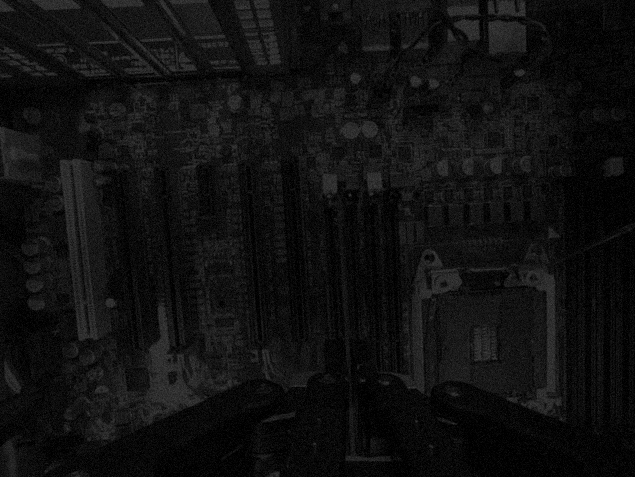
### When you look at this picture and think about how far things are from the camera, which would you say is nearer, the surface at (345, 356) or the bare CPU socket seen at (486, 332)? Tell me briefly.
I'd say the surface at (345, 356).

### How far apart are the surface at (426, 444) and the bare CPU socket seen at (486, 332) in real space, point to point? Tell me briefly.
It comes to 0.143 meters.

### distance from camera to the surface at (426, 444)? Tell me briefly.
0.078 meters from the camera.

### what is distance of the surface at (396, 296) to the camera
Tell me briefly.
Around 0.199 meters.

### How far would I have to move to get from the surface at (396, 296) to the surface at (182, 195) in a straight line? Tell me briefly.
Just about 0.120 meters.

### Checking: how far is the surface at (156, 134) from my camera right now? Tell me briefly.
The surface at (156, 134) sits about 0.194 meters away.

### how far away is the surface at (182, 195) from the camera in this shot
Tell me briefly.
The camera is 0.197 meters from the surface at (182, 195).

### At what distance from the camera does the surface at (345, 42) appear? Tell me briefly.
Somewhere near 0.191 meters.

